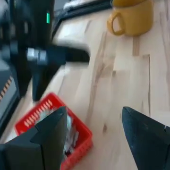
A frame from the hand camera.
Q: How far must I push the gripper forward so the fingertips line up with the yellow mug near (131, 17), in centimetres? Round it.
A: Estimated 33cm.
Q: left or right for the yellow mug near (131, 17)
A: Going by the photo, right.
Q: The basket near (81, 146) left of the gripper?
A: yes
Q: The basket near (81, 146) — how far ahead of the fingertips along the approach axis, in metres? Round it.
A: 0.10m forward.
